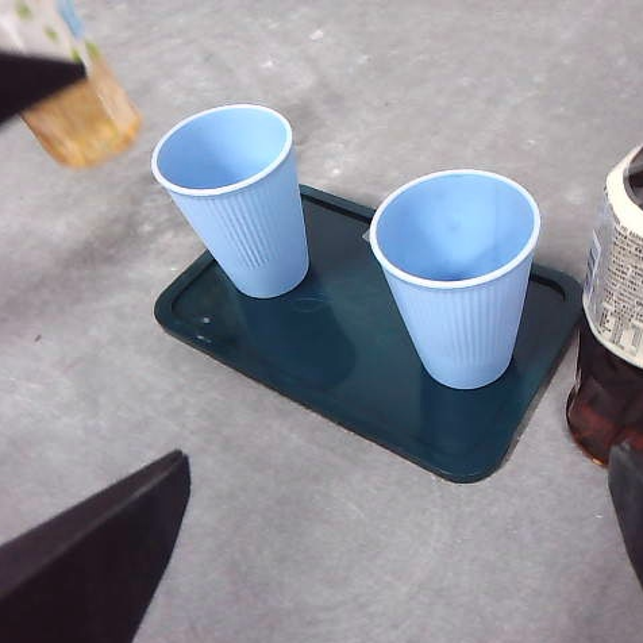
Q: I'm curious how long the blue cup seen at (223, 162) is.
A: About 117 mm
